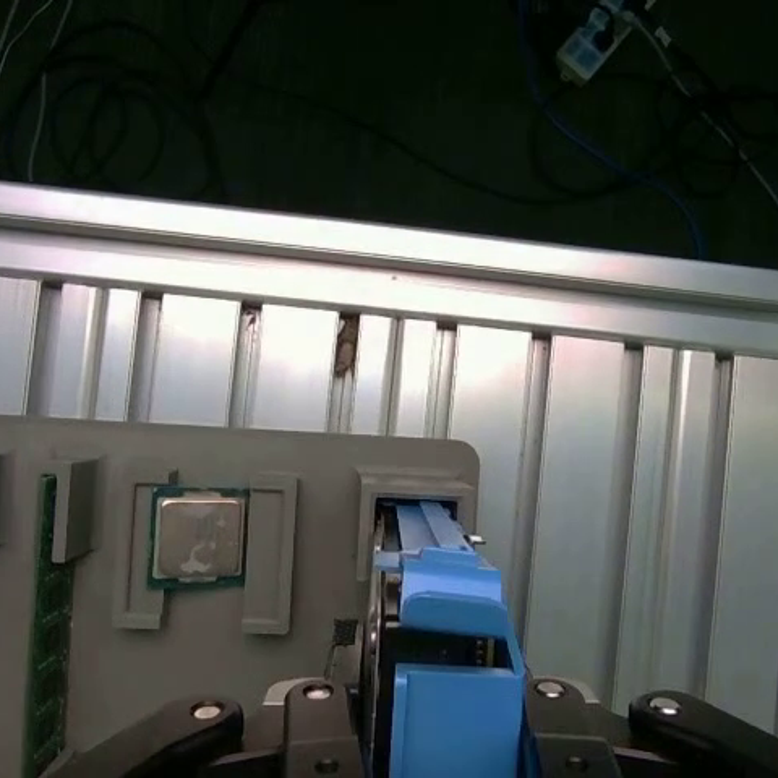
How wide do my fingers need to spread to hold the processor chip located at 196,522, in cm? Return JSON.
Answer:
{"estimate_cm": 3.3}
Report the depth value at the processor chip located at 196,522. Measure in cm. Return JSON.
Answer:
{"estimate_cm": 23.7}
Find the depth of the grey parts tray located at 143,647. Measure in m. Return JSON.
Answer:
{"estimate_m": 0.241}
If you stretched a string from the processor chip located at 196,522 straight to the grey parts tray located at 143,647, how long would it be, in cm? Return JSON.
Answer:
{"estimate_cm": 5.3}
